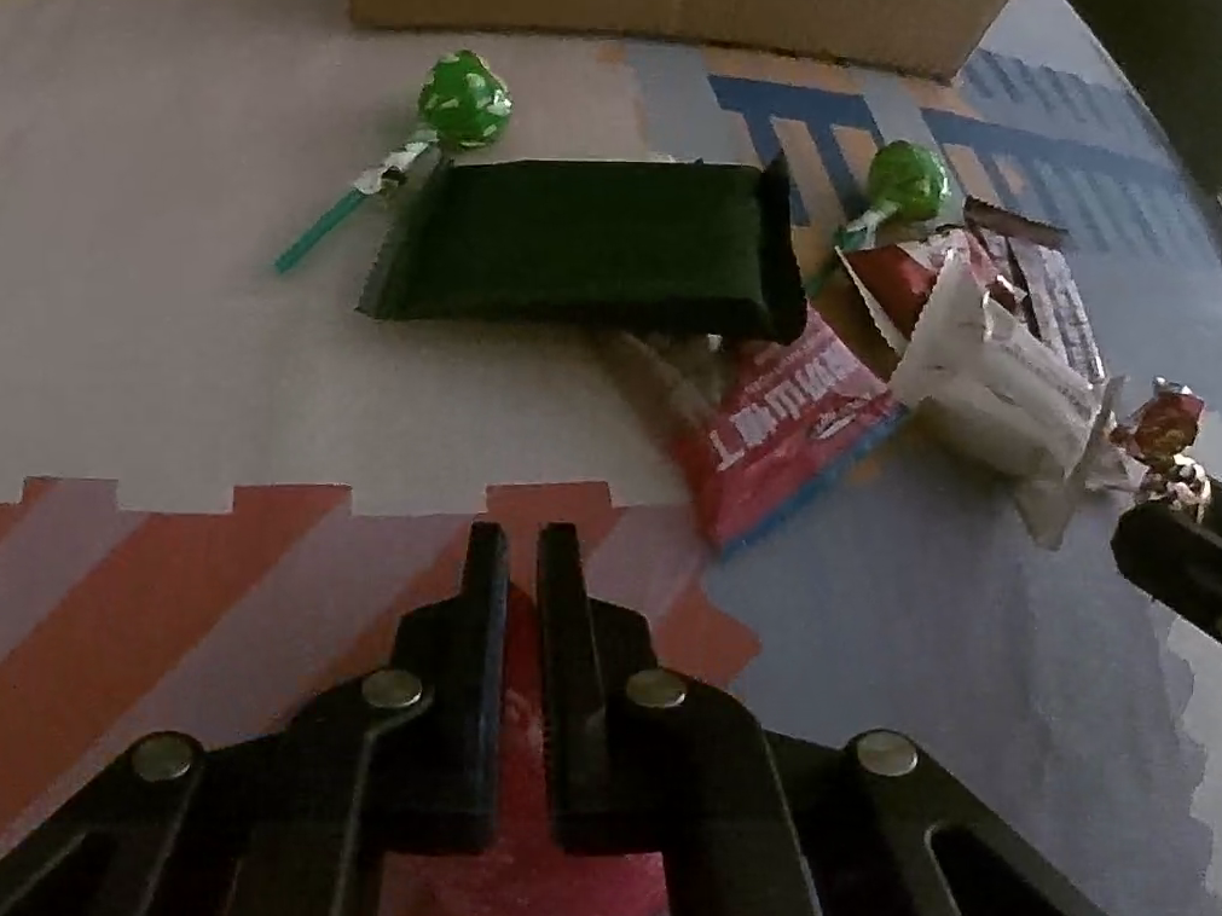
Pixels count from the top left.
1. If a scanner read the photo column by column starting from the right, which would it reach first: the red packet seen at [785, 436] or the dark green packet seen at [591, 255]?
the red packet
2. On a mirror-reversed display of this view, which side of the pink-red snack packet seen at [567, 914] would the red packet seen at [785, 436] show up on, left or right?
left
